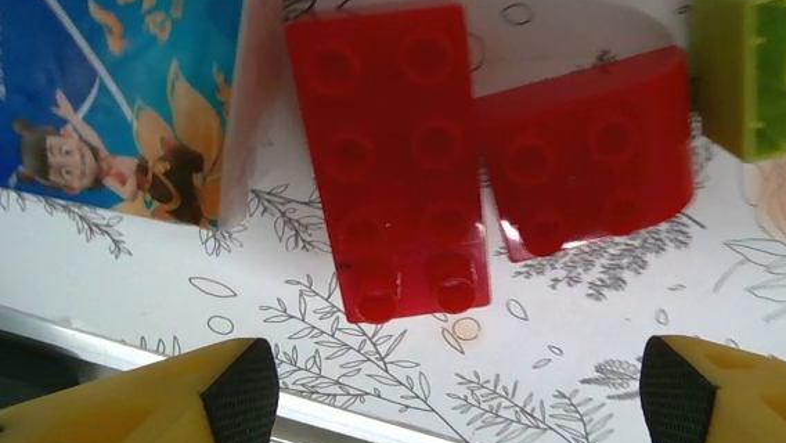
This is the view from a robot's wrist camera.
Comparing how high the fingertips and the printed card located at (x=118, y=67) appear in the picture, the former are lower.
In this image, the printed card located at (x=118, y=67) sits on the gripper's left.
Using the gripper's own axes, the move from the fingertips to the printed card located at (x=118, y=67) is 5.3 cm to the left, 4.9 cm up and 1.2 cm forward.
